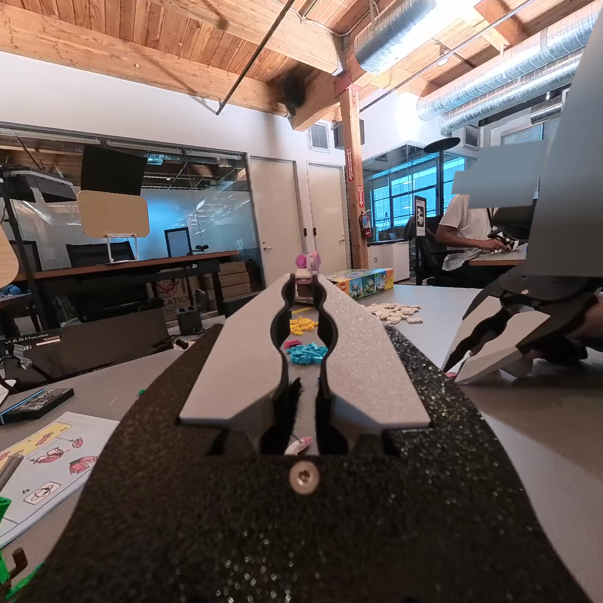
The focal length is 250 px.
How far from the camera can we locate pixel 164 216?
353.2 cm

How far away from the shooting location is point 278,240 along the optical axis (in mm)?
4584

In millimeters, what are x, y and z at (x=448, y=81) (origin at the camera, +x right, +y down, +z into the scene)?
(2621, -3917, 4497)

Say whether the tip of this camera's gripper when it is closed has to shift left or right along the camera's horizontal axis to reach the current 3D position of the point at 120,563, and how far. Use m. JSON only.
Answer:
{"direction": "left", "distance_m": 0.028}

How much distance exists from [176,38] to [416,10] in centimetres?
269.2

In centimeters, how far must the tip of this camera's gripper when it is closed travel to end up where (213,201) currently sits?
427.5

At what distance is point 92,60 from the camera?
9.248 feet

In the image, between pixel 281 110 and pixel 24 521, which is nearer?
pixel 24 521

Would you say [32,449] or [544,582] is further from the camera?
[32,449]

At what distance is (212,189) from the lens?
387.8cm

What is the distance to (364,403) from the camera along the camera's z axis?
68 mm

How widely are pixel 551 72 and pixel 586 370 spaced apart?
559.9 centimetres

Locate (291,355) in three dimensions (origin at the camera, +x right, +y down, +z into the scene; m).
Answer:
(-0.014, 0.078, 0.362)

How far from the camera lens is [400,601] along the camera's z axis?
3.7 cm

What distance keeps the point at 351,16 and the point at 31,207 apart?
425.3 cm

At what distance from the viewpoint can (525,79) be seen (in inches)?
147.06

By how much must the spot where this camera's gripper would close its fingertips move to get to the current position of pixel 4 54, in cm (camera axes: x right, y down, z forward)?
(-293.4, -242.8, 235.0)

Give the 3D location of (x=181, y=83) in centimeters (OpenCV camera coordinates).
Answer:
(-158.0, -288.4, 334.5)

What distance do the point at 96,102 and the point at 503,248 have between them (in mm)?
4422

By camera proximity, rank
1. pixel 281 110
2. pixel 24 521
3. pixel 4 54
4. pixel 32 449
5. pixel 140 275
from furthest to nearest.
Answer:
pixel 281 110 > pixel 4 54 > pixel 140 275 > pixel 32 449 > pixel 24 521

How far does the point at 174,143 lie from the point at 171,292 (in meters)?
2.03

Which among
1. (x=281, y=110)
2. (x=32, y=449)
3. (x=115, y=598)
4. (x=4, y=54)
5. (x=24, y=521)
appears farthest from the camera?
(x=281, y=110)

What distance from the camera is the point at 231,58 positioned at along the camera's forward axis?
341.8 centimetres

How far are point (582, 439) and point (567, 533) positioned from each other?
0.09 m

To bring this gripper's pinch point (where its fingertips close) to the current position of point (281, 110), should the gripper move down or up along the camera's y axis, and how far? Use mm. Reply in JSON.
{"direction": "up", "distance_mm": 3179}

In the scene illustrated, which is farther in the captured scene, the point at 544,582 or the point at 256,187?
the point at 256,187

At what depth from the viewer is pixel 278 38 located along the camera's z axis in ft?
9.11
